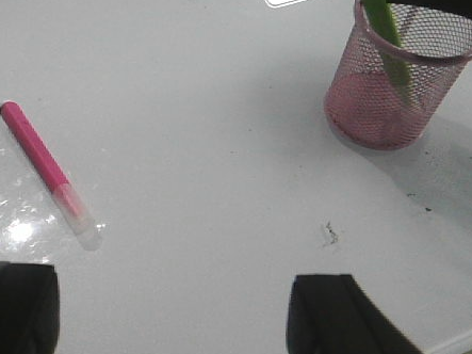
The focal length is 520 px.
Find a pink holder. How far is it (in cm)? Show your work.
Location: (381, 114)
Endpoints: (340, 58), (446, 92)
Apparent size = sqrt((446 - 340)**2 + (92 - 58)**2) = 111 px
Physical size ~ 7.6 cm
Depth = focal length * physical size / apparent size = 520 * 7.6 / 111 = 35.6 cm
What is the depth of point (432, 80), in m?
0.34
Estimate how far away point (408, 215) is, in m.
0.38
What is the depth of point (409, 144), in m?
0.41
